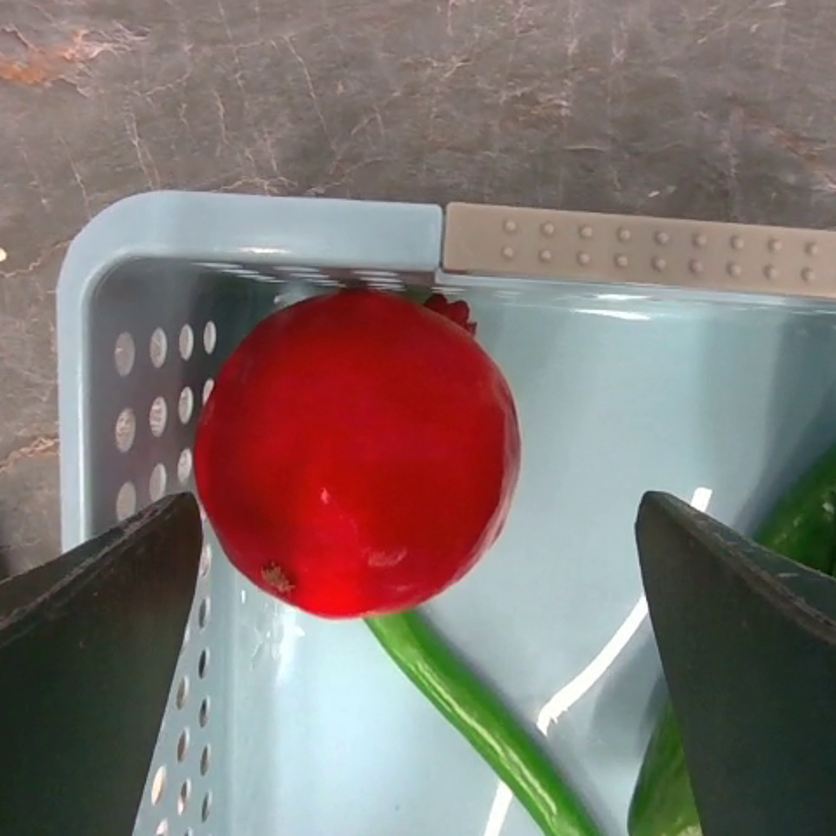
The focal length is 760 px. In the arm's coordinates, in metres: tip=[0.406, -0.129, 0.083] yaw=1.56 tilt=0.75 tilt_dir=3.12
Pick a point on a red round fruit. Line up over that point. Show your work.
Red round fruit: at (357, 436)
Where the gripper would land: (418, 514)
Offset right in the image ≈ -0.011 m
Offset up in the image ≈ 0.016 m
Image right, in the arm's axes = (cos(yaw), sin(yaw)) = (cos(1.56), sin(1.56)) = (0.011, 1.000)
Image up, in the arm's axes = (-sin(yaw), cos(yaw)) = (-1.000, 0.011)
Move = offset right × image right + offset up × image up = -0.011 × (0.011, 1.000) + 0.016 × (-1.000, 0.011) = (-0.016, -0.011) m
New position = tip + move = (0.406, -0.129) + (-0.016, -0.011) = (0.390, -0.140) m
Distance to move = √((-0.016)² + (-0.011)²) = 0.019 m
Lined up to begin with (within 0.02 m)? 0.019 < 0.02, so yes
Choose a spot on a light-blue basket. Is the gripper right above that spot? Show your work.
Light-blue basket: at (701, 343)
Where the gripper would land: (418, 514)
Offset right in the image ≈ 0.079 m
Offset up in the image ≈ 0.031 m
Image right, in the arm's axes = (cos(yaw), sin(yaw)) = (cos(1.56), sin(1.56)) = (0.011, 1.000)
Image up, in the arm's axes = (-sin(yaw), cos(yaw)) = (-1.000, 0.011)
Move = offset right × image right + offset up × image up = 0.079 × (0.011, 1.000) + 0.031 × (-1.000, 0.011) = (-0.030, 0.079) m
New position = tip + move = (0.406, -0.129) + (-0.030, 0.079) = (0.376, -0.050) m
Distance to move = √((-0.030)² + 0.079²) = 0.085 m
Lined up (within 0.02 m)? 0.085 ≥ 0.02, so no
